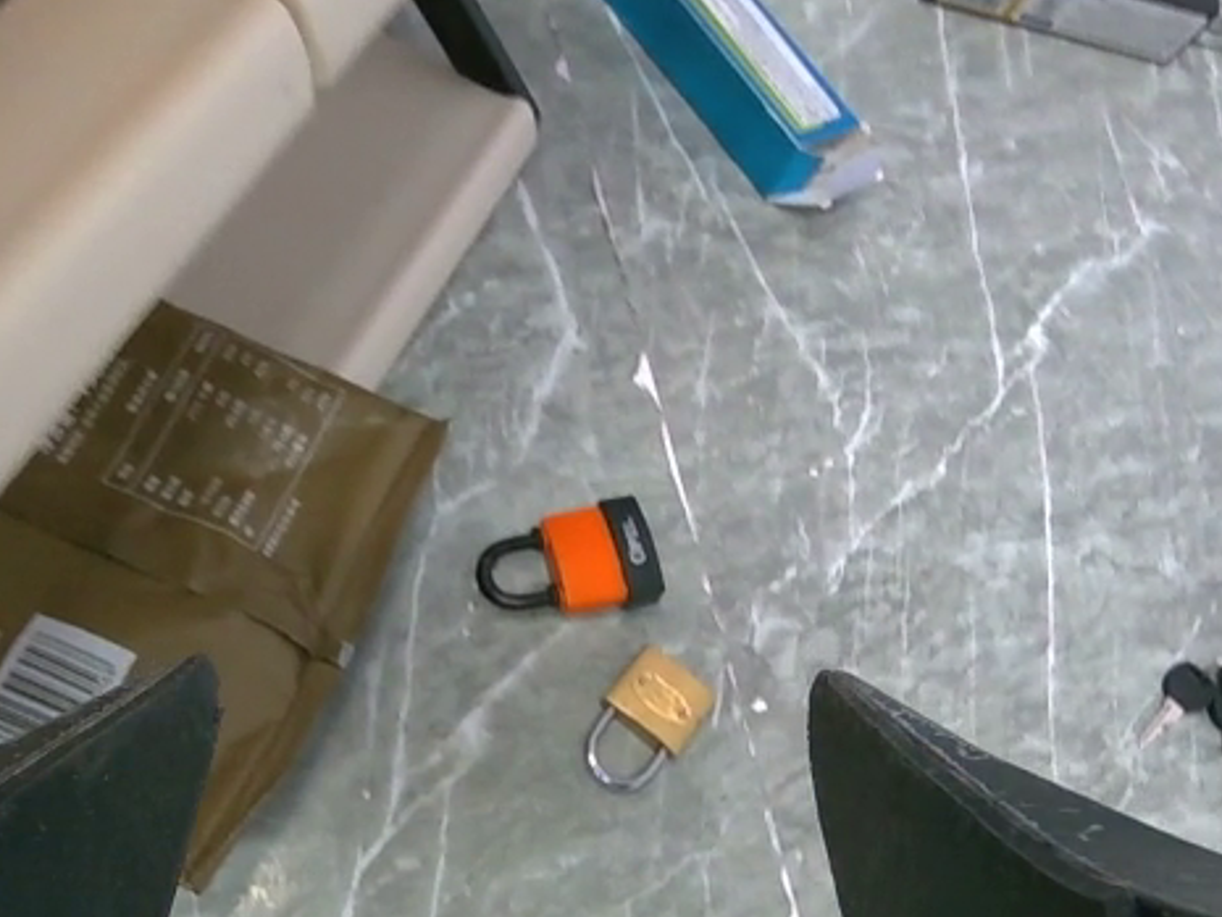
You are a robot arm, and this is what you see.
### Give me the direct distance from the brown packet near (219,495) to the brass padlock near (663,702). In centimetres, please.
19 cm

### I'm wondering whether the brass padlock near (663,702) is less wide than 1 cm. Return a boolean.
false

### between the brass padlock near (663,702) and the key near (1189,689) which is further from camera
the key

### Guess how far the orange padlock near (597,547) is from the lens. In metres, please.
0.42 m

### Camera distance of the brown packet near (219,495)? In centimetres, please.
37 cm

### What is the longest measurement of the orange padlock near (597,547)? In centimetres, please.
7 cm

